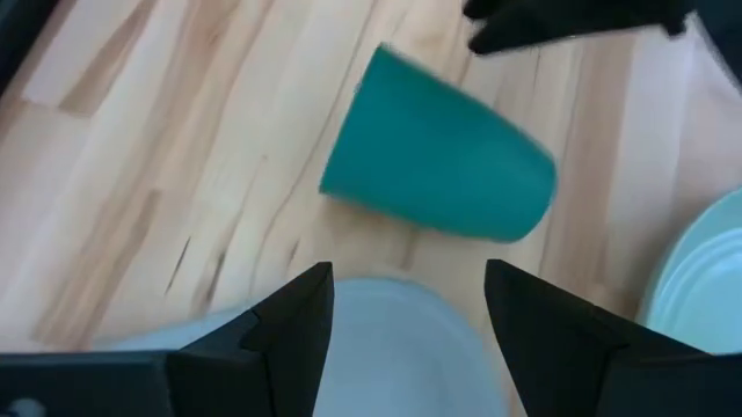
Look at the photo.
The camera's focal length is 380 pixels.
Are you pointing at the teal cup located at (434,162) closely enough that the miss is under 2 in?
Yes
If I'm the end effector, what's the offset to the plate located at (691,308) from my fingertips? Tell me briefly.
Estimate: 7 in right, 3 in down and 4 in forward.
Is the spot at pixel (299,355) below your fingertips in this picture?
Yes.
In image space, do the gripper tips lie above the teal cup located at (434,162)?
No.
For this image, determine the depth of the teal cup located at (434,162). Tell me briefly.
Looks like 6 in.
